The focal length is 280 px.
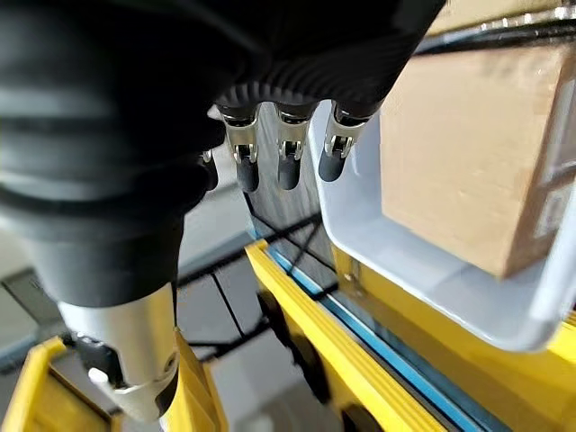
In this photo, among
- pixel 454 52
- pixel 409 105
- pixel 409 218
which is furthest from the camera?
pixel 409 218

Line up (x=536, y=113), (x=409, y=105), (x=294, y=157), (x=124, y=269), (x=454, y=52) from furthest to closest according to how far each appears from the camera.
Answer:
(x=409, y=105) > (x=454, y=52) > (x=536, y=113) > (x=294, y=157) > (x=124, y=269)

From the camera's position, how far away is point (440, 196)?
41.6cm

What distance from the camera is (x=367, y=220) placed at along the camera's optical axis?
0.601 meters

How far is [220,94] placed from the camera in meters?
0.060

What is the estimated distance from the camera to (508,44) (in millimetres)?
269

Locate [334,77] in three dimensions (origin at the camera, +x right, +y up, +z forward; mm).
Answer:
(16, 41, 76)

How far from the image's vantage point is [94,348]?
69mm

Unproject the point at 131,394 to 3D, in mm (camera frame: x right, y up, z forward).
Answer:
(-39, -45, 78)

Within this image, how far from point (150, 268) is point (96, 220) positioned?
16 mm

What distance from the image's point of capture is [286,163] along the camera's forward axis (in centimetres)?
17.3

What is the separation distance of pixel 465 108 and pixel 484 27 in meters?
0.087

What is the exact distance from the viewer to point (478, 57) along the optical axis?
29.5 cm

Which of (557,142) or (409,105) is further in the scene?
(409,105)

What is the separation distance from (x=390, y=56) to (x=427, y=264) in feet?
1.568

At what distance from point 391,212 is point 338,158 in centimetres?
39.9

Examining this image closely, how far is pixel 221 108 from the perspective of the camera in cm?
11.9

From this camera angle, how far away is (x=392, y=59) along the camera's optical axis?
0.241ft

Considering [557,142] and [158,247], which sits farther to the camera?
[557,142]

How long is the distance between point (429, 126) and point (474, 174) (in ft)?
0.278

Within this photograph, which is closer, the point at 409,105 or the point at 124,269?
the point at 124,269

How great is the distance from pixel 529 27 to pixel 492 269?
29.0cm

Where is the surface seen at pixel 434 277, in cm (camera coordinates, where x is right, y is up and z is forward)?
(25.5, -7.5, 45.6)
